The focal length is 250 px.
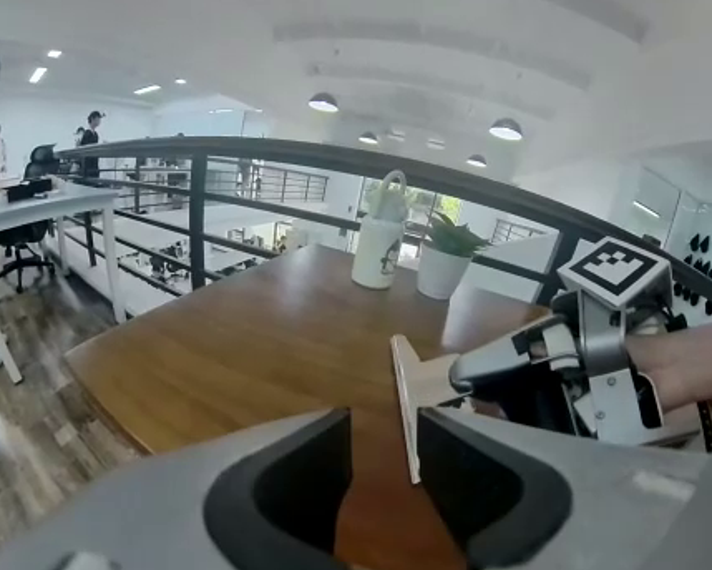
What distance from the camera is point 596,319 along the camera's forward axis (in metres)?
0.12

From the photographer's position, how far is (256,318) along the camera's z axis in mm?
317

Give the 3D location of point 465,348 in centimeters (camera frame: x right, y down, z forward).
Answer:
(15.6, 9.2, 33.3)

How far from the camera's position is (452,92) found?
350.0 cm

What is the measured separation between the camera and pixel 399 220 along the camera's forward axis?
43.2cm

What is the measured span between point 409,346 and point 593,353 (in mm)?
211

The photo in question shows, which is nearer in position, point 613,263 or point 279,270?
point 613,263

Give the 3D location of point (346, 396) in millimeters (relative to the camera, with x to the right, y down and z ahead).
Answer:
(-11, 104, 223)

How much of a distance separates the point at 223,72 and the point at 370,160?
4550mm

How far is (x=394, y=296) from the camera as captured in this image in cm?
45.9

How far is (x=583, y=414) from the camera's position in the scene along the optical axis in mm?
109

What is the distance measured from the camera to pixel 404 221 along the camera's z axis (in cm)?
44.2

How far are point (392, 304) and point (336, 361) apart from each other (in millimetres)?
185

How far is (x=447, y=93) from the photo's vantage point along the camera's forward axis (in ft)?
11.76

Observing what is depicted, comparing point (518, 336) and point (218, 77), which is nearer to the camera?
point (518, 336)

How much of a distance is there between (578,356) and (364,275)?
0.37m

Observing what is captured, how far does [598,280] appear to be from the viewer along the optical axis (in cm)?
12.9

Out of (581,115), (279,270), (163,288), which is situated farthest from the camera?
(581,115)

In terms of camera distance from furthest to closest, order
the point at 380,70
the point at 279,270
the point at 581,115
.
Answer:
the point at 380,70, the point at 581,115, the point at 279,270

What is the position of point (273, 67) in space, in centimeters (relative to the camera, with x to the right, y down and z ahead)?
(-157.7, -386.6, 359.4)

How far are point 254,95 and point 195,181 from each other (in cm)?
424.9

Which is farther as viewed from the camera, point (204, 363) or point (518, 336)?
point (204, 363)

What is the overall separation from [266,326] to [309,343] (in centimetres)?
6.1
